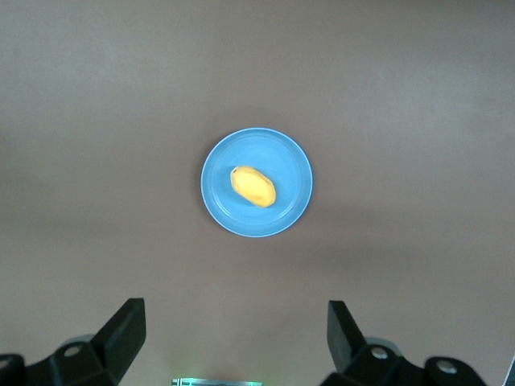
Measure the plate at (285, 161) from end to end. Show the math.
Actual span ≈ 20.0 cm
Edges: (200, 182), (312, 182)
Span in pixels = 312 - 200 = 112 px
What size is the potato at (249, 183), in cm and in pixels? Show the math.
Actual span ≈ 8.7 cm
Edges: (232, 172), (275, 200)
Span in pixels = √((275 - 232)² + (200 - 172)²) = 51 px
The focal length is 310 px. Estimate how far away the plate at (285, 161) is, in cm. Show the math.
Depth = focal length · actual span / span in pixels = 310 · 20.0 / 112 = 55.4 cm
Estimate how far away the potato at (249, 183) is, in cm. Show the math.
Depth = focal length · actual span / span in pixels = 310 · 8.7 / 51 = 52.9 cm
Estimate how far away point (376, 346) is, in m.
0.108
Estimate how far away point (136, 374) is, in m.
0.647
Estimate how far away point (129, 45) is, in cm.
51.4
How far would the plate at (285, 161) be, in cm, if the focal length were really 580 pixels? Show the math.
Depth = focal length · actual span / span in pixels = 580 · 20.0 / 112 = 103.6 cm
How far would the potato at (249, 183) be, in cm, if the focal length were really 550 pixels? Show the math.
Depth = focal length · actual span / span in pixels = 550 · 8.7 / 51 = 93.8 cm
